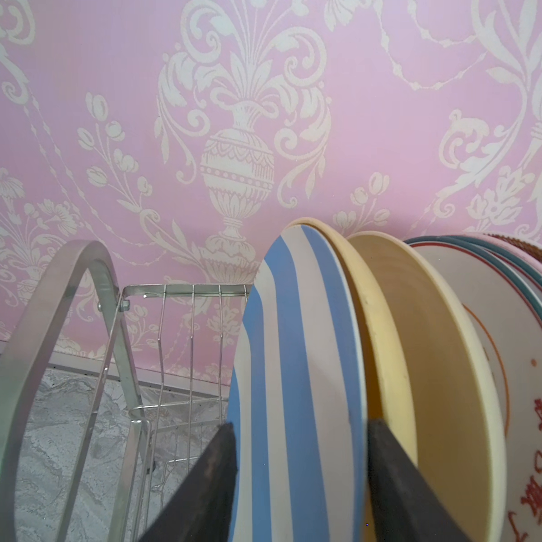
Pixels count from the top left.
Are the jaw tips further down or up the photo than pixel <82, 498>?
up

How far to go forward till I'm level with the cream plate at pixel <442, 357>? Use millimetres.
roughly 38 mm

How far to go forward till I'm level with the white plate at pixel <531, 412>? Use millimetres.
roughly 39 mm

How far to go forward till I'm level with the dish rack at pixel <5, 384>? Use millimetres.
roughly 23 mm

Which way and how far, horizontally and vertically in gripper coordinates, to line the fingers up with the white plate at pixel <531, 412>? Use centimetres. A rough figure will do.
right 11 cm / down 4 cm

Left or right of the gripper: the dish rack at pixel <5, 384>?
left

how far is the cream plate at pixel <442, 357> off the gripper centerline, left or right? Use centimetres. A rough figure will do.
right 6 cm

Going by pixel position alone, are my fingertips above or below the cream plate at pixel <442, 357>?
below

